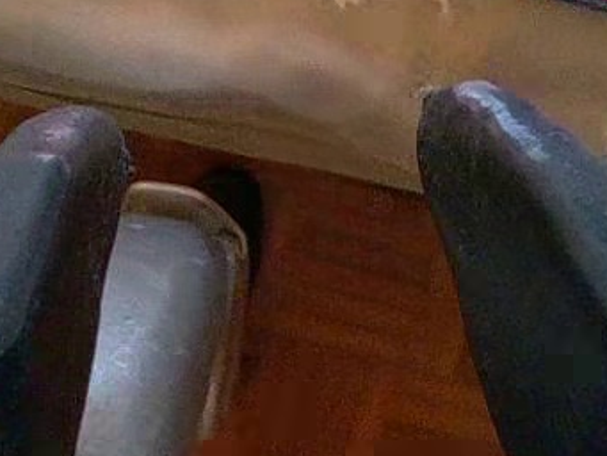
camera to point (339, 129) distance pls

The depth is 9.5 inches.

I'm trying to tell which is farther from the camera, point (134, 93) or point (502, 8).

Looks like point (134, 93).

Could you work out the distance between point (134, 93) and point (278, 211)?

Around 16.5 inches.

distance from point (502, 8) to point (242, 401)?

Just about 21.1 inches.

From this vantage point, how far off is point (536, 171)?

Its depth is about 2.9 inches.

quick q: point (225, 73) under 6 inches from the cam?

No

